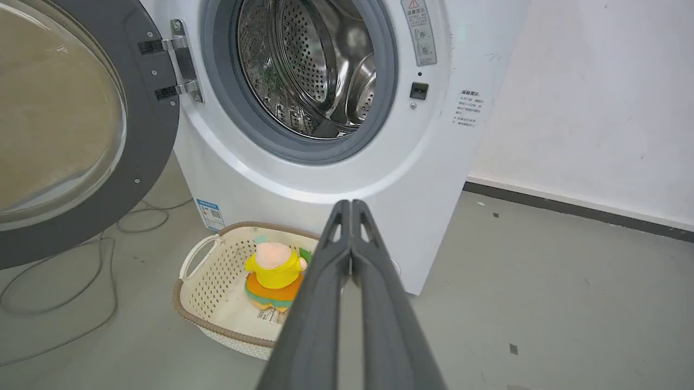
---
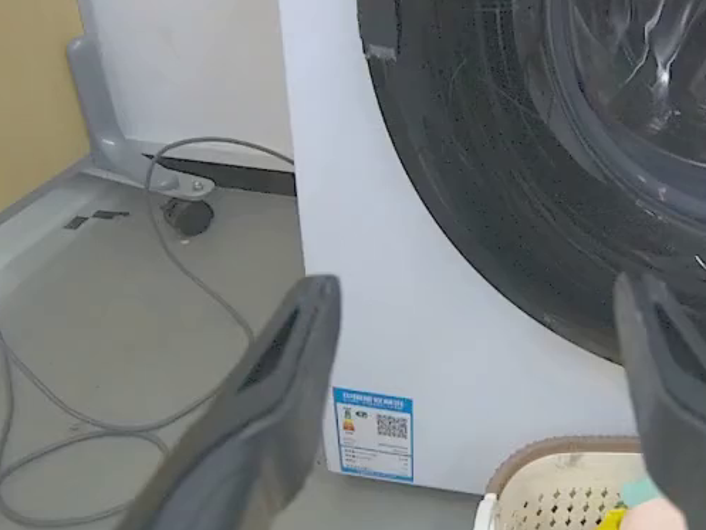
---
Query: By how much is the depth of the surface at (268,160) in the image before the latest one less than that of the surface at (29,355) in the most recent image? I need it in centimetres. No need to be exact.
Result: 33
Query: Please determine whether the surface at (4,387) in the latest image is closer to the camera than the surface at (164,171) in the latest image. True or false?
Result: true
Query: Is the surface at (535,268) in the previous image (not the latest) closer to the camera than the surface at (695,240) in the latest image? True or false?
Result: false
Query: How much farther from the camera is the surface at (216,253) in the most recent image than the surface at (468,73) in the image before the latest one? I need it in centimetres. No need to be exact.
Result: 69
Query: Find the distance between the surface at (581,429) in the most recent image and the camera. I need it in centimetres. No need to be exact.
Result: 52
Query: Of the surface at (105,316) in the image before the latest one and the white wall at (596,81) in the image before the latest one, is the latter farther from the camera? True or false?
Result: true
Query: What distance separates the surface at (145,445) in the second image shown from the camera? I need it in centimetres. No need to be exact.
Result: 73
